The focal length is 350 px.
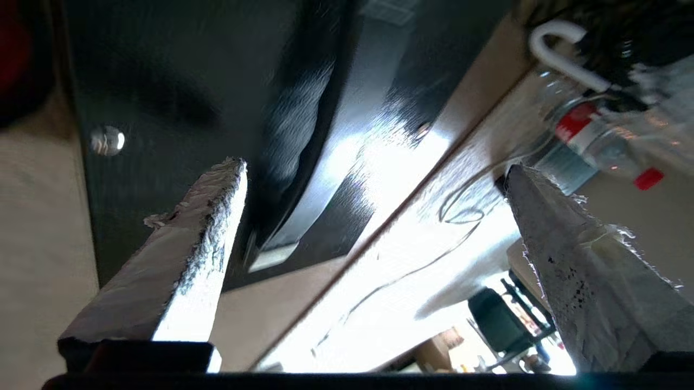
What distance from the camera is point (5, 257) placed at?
26.1cm

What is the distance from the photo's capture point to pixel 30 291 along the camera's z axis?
0.972 feet
